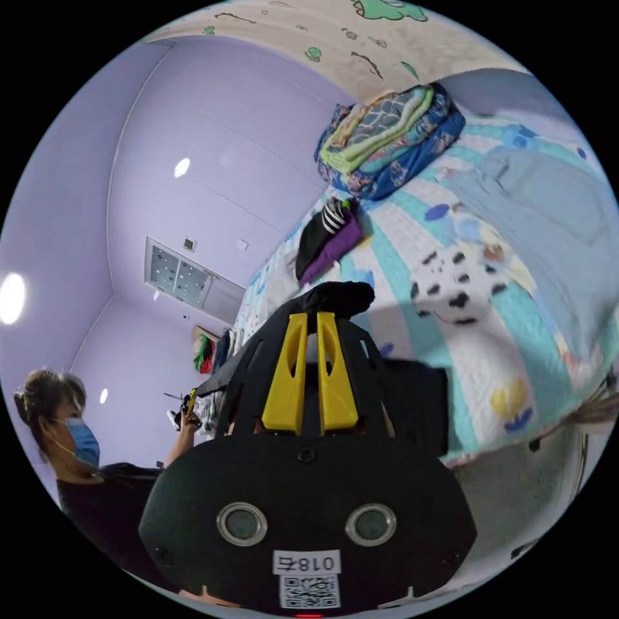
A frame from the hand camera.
Which one is more distant from the lens: the point at (204,167) or the point at (344,255)?
[a] the point at (204,167)
[b] the point at (344,255)
a
What distance is the point at (331,216) from the camera at?
[a] 61.6 centimeters
[b] 95.4 centimeters
a
Which is the far one, the point at (287,207) or the point at (162,311)?
[a] the point at (162,311)
[b] the point at (287,207)
a
Depth to the point at (399,169), please.
[a] 49.1 centimeters
[b] 85.1 centimeters
a
What's the distance from my viewpoint to the point at (271,400)?
[a] 6.7 centimeters
[b] 14.3 centimeters
a
How far apart, point to point, are the point at (344,255) and the point at (287,207)?
[a] 122.0 centimeters
[b] 70.4 centimeters
[c] 40.7 centimeters
a
